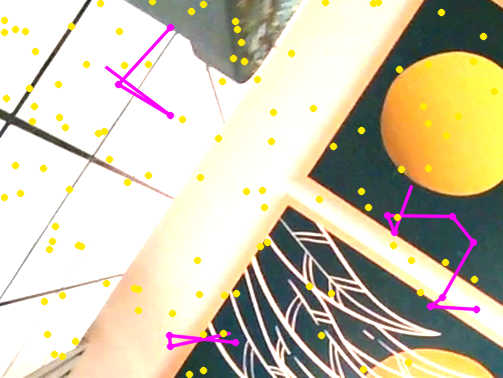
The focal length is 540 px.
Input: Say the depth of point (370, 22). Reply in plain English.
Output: I'd say 684 mm.
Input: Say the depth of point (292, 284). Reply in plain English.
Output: 656 mm or so.
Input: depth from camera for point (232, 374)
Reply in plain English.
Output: Estimated at 646 mm.
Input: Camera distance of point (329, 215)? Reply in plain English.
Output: I'd estimate 664 mm.
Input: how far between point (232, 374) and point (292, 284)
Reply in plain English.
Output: ~133 mm
